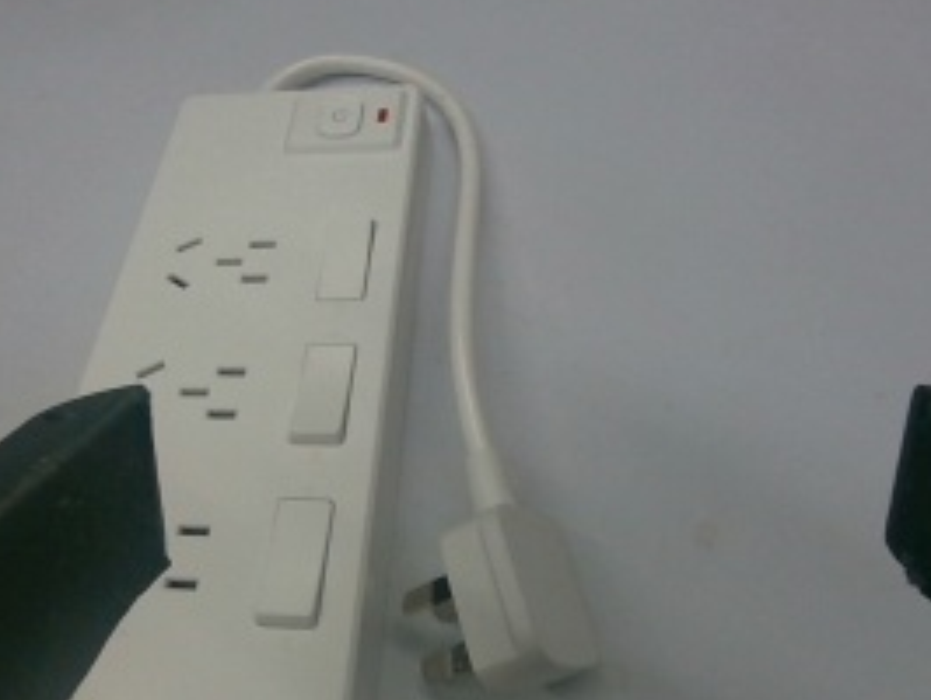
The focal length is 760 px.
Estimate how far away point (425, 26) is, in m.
0.315
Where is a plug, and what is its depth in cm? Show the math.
Location: (505, 593)
Opposite edges: (467, 522), (519, 686)
Size in the image = sqrt((519 - 467)^2 + (686 - 522)^2) = 172 px
True size: about 3.4 cm
Distance = focal length * true size / size in the image = 760 * 3.4 / 172 = 15.0 cm
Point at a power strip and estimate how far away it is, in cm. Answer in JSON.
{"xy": [257, 316], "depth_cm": 21.3}
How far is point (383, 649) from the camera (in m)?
0.184
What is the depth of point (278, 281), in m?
0.219
